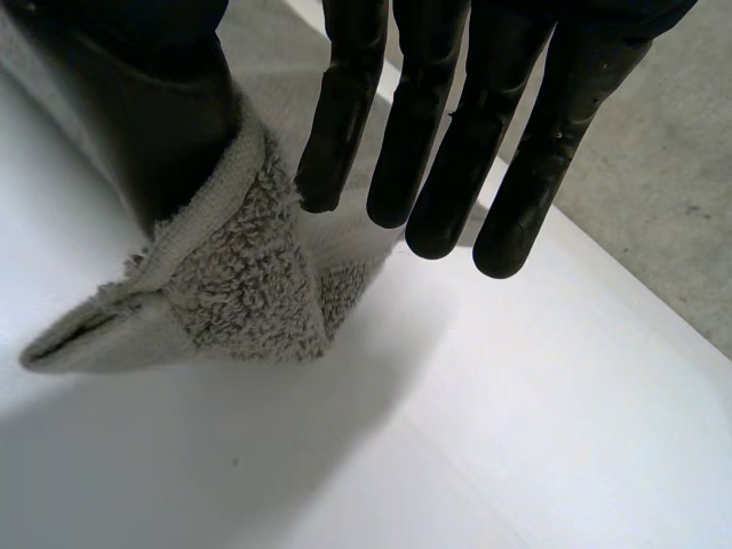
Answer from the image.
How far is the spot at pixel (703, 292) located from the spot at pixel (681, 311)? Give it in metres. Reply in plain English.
In the real scene, the spot at pixel (703, 292) and the spot at pixel (681, 311) are separated by 0.037 m, point to point.
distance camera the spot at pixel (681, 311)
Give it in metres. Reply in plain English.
From the viewpoint of this photo, the spot at pixel (681, 311) is 0.600 m away.
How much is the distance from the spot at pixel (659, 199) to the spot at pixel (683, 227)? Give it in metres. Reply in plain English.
Between the spot at pixel (659, 199) and the spot at pixel (683, 227), the distance is 0.046 m.
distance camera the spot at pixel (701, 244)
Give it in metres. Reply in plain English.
The range from the camera to the spot at pixel (701, 244) is 0.566 m.
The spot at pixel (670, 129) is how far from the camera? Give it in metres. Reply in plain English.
The distance from the camera to the spot at pixel (670, 129) is 0.547 m.
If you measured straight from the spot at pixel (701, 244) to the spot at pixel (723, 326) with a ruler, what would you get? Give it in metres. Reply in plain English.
Between the spot at pixel (701, 244) and the spot at pixel (723, 326), the distance is 0.115 m.
